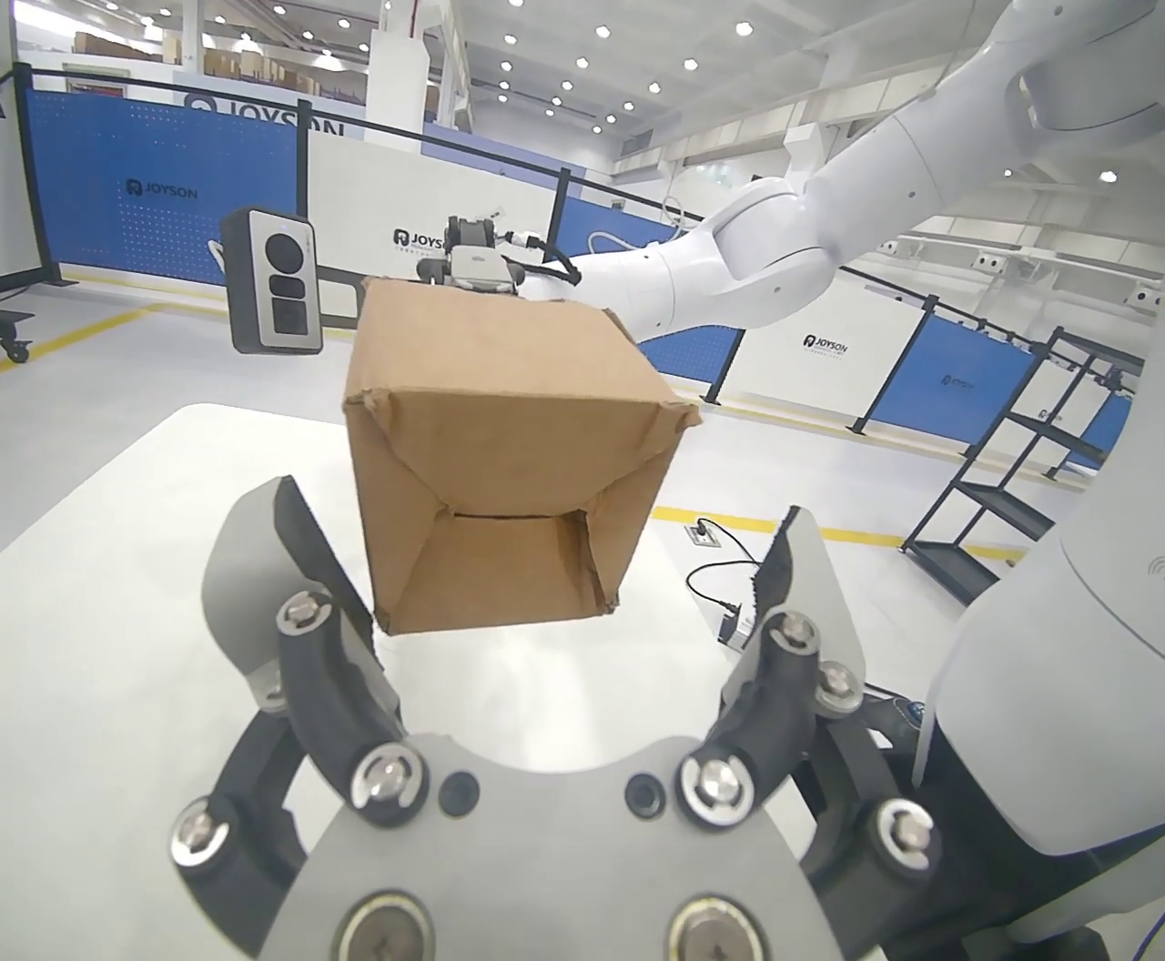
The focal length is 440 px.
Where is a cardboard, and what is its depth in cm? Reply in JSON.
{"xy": [515, 435], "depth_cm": 10.6}
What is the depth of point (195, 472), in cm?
42.3
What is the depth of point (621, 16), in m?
4.176
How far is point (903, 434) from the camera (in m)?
3.791
